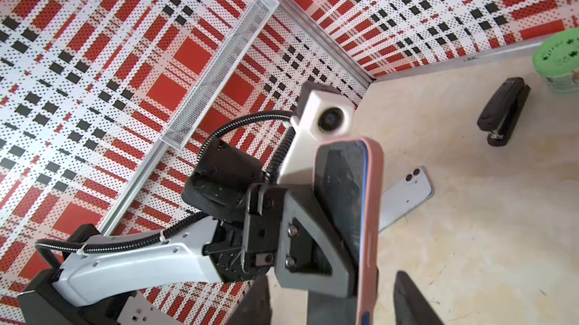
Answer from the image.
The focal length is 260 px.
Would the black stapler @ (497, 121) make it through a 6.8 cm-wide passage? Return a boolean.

true

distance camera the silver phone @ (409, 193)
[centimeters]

approx. 49.2 cm

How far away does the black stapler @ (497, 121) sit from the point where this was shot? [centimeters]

approx. 38.8 cm

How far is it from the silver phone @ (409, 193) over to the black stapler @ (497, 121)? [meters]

approx. 0.187 m

